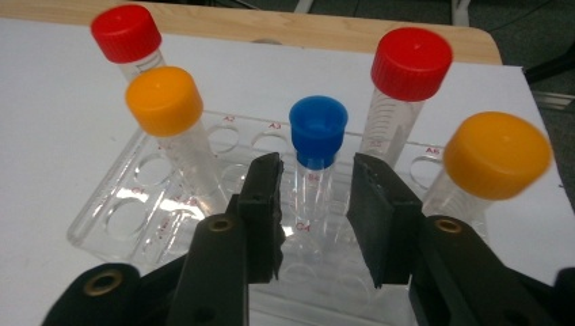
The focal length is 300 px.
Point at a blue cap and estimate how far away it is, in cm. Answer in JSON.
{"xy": [318, 113], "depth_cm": 8.4}
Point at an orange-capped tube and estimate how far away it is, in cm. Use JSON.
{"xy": [164, 103], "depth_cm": 8.3}
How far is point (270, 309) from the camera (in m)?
0.161
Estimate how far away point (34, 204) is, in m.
0.206
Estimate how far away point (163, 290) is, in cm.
6.6
